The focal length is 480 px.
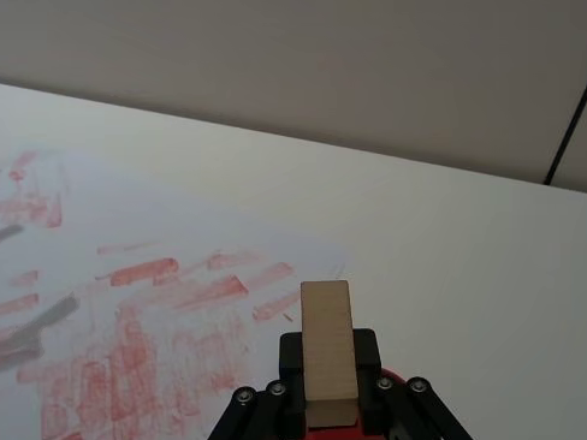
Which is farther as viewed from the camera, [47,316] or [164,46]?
[164,46]

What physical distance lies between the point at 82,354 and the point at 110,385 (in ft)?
0.09

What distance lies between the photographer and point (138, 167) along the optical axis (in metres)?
0.38

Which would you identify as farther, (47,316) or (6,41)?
(6,41)

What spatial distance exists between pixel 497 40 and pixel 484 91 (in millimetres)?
36

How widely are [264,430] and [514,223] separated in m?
0.25

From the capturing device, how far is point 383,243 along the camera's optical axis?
31.3 cm

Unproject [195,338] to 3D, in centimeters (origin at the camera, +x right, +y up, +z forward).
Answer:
(-5.7, -6.9, 27.9)

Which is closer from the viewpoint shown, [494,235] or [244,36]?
[494,235]

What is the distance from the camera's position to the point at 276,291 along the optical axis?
0.964ft

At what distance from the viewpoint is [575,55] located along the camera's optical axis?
0.27 m

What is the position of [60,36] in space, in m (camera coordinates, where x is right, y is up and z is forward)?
(-0.212, 0.167, 0.441)

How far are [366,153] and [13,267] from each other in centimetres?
26.3

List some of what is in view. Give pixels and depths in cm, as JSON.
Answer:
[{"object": "paper", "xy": [136, 331], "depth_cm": 28.4}, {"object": "stamp", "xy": [328, 349], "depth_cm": 16.3}]

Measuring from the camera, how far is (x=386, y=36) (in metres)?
0.31

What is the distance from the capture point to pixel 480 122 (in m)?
0.33

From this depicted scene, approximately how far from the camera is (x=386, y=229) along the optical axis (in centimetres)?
32.1

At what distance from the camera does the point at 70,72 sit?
0.47m
